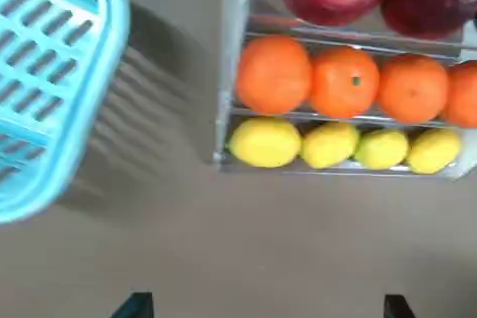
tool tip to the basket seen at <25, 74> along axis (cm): 30
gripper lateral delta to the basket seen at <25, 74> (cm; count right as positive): -30
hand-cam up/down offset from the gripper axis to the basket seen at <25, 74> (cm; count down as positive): -12
